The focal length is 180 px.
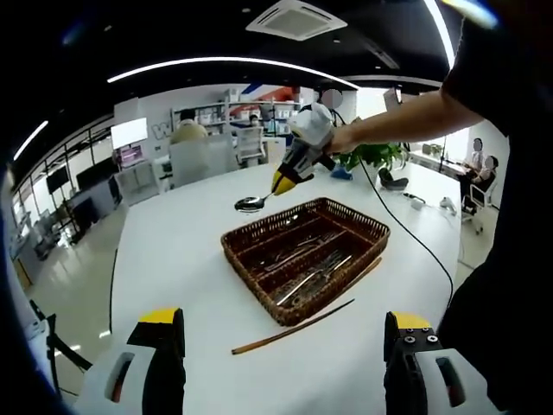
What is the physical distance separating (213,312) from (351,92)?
6252 millimetres

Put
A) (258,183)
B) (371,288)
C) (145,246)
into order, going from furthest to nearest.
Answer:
(258,183)
(145,246)
(371,288)

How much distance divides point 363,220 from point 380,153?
397mm

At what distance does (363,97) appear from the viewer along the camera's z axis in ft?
13.45

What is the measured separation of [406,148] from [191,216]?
3536 millimetres

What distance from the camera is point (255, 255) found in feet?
1.25

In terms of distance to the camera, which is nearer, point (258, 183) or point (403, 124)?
point (403, 124)

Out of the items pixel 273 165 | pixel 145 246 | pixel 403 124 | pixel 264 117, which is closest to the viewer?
pixel 403 124

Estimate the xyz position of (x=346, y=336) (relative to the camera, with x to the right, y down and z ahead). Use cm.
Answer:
(9.6, 18.0, 24.1)

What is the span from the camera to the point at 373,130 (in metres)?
0.29

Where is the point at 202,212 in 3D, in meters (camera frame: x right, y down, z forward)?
(-0.307, -0.044, 0.615)

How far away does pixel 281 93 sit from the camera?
445.8 cm

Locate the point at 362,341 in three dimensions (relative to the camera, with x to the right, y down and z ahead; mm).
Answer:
(121, 187, 229)

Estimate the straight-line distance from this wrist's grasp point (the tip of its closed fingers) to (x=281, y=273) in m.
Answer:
0.21

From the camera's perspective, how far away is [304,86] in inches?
176.90

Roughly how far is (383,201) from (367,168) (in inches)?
8.26

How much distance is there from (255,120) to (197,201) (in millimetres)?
3819

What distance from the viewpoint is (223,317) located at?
0.27 m

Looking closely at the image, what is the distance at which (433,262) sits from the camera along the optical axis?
36.0 cm

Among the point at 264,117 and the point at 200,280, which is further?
the point at 264,117

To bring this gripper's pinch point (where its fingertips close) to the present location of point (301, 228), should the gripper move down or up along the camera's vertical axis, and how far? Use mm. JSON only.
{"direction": "up", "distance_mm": 40}

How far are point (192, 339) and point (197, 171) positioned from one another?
1.13 metres

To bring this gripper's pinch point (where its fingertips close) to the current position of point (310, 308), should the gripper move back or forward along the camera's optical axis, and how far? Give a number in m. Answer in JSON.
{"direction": "forward", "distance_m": 0.148}

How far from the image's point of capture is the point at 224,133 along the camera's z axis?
1.12 m

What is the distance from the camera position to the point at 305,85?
446.7 centimetres

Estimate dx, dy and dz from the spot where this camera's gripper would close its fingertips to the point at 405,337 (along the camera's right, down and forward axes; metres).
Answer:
(0.061, 0.006, -0.061)

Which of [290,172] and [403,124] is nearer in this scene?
[403,124]
